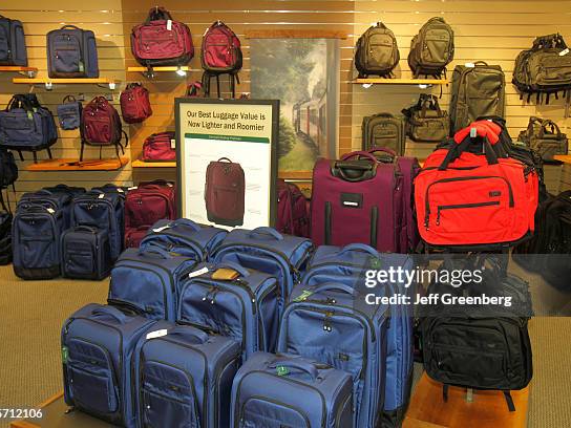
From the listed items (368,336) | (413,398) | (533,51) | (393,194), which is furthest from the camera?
(533,51)

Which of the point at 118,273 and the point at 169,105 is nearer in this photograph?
the point at 118,273

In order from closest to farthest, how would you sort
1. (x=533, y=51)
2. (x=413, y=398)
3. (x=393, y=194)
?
(x=413, y=398) → (x=393, y=194) → (x=533, y=51)

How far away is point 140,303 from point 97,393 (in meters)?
0.42

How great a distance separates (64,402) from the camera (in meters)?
2.51

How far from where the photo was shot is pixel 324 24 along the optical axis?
18.9ft

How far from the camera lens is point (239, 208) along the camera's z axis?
322cm

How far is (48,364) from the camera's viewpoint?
11.5 feet

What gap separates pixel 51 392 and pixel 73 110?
3.21 metres

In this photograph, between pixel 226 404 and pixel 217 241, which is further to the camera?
pixel 217 241

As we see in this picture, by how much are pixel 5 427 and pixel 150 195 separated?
2509 millimetres

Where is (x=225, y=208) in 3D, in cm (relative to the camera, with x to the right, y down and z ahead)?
(-35, -3, 326)

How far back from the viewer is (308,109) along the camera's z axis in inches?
233

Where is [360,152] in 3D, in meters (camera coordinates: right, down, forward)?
(0.44, -0.36, 3.23)

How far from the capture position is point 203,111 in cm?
324

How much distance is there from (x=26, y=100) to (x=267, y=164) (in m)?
3.61

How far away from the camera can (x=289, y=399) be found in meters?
1.82

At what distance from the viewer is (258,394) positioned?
6.16ft

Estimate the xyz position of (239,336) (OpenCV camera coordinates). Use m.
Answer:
(-0.18, 0.49, 2.24)

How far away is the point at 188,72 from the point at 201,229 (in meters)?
3.39

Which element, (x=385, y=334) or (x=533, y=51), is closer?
(x=385, y=334)

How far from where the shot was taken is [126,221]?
5171 mm

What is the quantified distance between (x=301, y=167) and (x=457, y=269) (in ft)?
11.1
